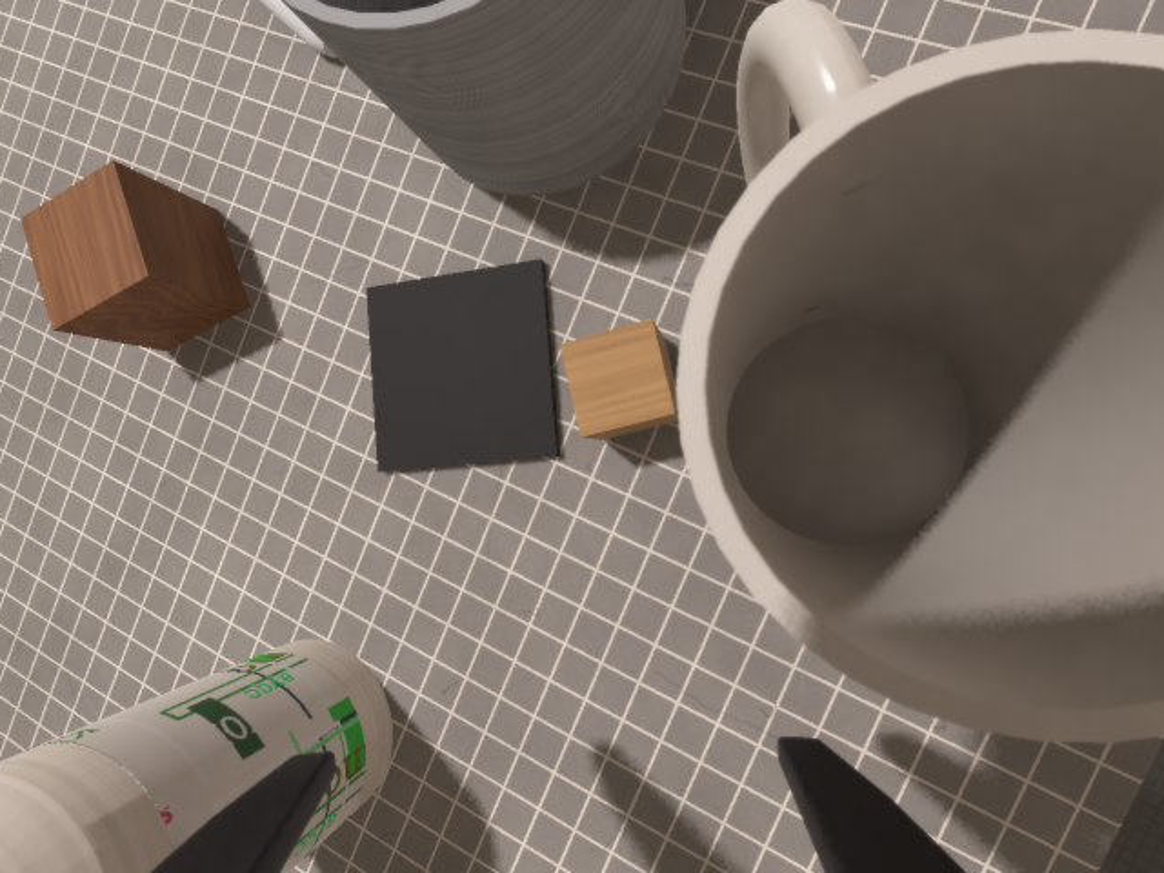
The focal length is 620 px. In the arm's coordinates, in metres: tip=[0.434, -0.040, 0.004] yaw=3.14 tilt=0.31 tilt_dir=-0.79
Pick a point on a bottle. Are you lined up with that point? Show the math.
Bottle: at (159, 772)
Spot straight below the gripper: (626, 640)
Gap right in the picture ~ -0.088 m
Gap up in the picture ~ -0.009 m
Picture right, in the arm's axes = (cos(yaw), sin(yaw)) = (cos(3.14), sin(3.14)) = (-1.000, 0.002)
Picture up, in the arm's axes = (-sin(yaw), cos(yaw)) = (-0.002, -1.000)
Move = gap right * picture right + gap up * picture up = -0.088 * (-1.000, 0.002) + (-0.009) * (-0.002, -1.000) = (0.088, 0.009) m
New position = tip + move = (0.434, -0.040) + (0.088, 0.009) = (0.522, -0.031) m
Distance to move = sqrt(0.088**2 + 0.009**2) = 0.088 m
Lined up (within 0.02 m)? 0.088 >= 0.02, so no
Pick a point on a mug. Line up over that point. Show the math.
Mug: at (1039, 375)
Spot straight below the gripper: (626, 640)
Gap right in the picture ~ 0.092 m
Gap up in the picture ~ 0.066 m
Picture right, in the arm's axes = (cos(yaw), sin(yaw)) = (cos(3.14), sin(3.14)) = (-1.000, 0.002)
Picture up, in the arm's axes = (-sin(yaw), cos(yaw)) = (-0.002, -1.000)
Move = gap right * picture right + gap up * picture up = 0.092 * (-1.000, 0.002) + 0.066 * (-0.002, -1.000) = (-0.092, -0.066) m
New position = tip + move = (0.434, -0.040) + (-0.092, -0.066) = (0.342, -0.106) m
Distance to move = sqrt((-0.092)**2 + (-0.066)**2) = 0.113 m
Lined up already (within 0.02 m)? 0.113 >= 0.02, so no
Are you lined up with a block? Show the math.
Block: at (621, 381)
Spot straight below the gripper: (626, 640)
Gap right in the picture ~ 0.007 m
Gap up in the picture ~ 0.073 m
Picture right, in the arm's axes = (cos(yaw), sin(yaw)) = (cos(3.14), sin(3.14)) = (-1.000, 0.002)
Picture up, in the arm's axes = (-sin(yaw), cos(yaw)) = (-0.002, -1.000)
Move = gap right * picture right + gap up * picture up = 0.007 * (-1.000, 0.002) + 0.073 * (-0.002, -1.000) = (-0.007, -0.073) m
New position = tip + move = (0.434, -0.040) + (-0.007, -0.073) = (0.427, -0.113) m
Distance to move = sqrt((-0.007)**2 + (-0.073)**2) = 0.073 m
Lined up (within 0.02 m)? 0.073 >= 0.02, so no
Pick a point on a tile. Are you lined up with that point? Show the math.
Tile: at (462, 368)
Spot straight below the gripper: (626, 640)
Gap right in the picture ~ -0.047 m
Gap up in the picture ~ 0.084 m
Picture right, in the arm's axes = (cos(yaw), sin(yaw)) = (cos(3.14), sin(3.14)) = (-1.000, 0.002)
Picture up, in the arm's axes = (-sin(yaw), cos(yaw)) = (-0.002, -1.000)
Move = gap right * picture right + gap up * picture up = -0.047 * (-1.000, 0.002) + 0.084 * (-0.002, -1.000) = (0.047, -0.084) m
New position = tip + move = (0.434, -0.040) + (0.047, -0.084) = (0.481, -0.124) m
Distance to move = sqrt(0.047**2 + (-0.084)**2) = 0.096 m
Lined up (within 0.02 m)? 0.096 >= 0.02, so no
